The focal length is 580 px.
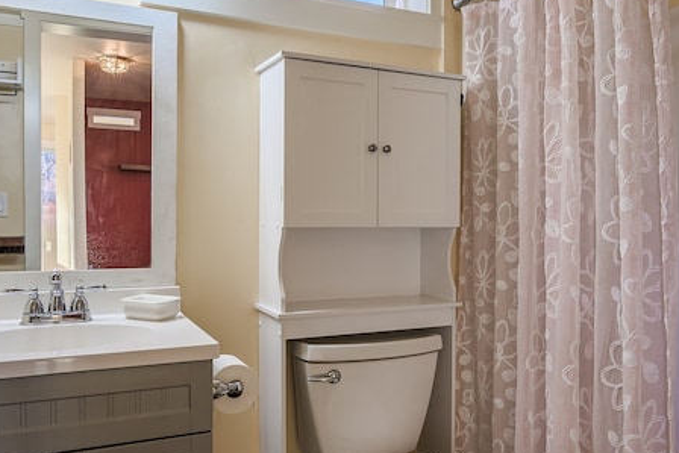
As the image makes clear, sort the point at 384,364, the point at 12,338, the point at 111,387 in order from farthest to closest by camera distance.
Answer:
the point at 384,364 → the point at 12,338 → the point at 111,387

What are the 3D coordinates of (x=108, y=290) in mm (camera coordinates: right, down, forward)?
(-681, 188, 1720)

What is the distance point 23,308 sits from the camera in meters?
1.62

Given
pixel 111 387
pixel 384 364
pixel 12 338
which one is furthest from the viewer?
pixel 384 364

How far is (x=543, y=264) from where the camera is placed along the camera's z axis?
5.86 ft

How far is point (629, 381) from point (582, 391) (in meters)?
0.23

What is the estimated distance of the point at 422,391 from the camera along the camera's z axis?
6.34 ft

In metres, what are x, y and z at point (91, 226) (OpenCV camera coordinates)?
(-0.73, 0.00, 1.73)

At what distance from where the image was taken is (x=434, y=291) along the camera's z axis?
2.13 meters

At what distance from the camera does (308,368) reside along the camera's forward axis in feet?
5.84

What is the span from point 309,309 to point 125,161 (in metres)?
0.73

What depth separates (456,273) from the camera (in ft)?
7.19

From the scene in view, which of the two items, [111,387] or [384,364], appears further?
[384,364]

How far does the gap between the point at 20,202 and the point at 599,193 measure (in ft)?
5.24

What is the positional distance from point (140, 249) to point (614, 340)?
137 cm

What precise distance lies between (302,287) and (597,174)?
0.99 m

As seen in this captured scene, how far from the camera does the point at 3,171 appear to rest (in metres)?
1.63

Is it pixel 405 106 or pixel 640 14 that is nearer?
pixel 640 14

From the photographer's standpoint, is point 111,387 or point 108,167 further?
point 108,167

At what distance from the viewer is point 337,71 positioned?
1.84m

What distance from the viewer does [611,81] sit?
4.97 ft

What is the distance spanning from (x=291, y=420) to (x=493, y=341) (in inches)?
29.3

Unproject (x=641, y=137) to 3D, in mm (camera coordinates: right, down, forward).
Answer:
(755, -223, 1445)
